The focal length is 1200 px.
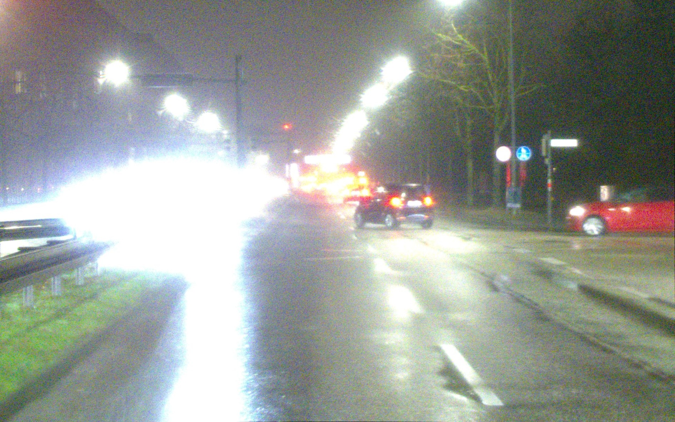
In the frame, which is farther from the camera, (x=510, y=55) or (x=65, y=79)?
(x=510, y=55)

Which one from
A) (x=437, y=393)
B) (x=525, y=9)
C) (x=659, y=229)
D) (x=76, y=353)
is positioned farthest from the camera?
(x=525, y=9)

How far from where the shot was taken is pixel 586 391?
30.1 feet

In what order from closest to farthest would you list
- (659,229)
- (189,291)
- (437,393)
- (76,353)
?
(437,393) < (76,353) < (189,291) < (659,229)

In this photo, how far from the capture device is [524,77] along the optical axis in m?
52.6

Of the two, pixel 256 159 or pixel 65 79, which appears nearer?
pixel 256 159

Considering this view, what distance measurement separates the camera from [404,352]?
37.0 feet

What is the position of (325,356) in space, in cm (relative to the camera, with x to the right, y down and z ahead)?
(-9, 134, 1087)

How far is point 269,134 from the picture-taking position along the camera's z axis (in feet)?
139

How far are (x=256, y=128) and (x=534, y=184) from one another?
15.7 m

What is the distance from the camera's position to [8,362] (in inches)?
355

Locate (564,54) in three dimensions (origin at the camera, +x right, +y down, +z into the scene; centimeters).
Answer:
(1059, -698, 5556)

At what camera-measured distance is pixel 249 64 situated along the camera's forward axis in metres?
45.5

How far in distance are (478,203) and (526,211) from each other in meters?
2.12

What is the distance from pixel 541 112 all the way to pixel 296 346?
42.3 meters

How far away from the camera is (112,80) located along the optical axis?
45.6m

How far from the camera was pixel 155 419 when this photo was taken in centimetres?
801

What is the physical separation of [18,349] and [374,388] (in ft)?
9.47

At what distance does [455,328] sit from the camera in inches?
514

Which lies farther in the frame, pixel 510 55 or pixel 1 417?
pixel 510 55

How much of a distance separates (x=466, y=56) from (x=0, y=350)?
58.0 m

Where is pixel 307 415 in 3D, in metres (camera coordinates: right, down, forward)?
(-0.19, 1.42, 8.24)

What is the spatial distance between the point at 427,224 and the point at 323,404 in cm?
3087
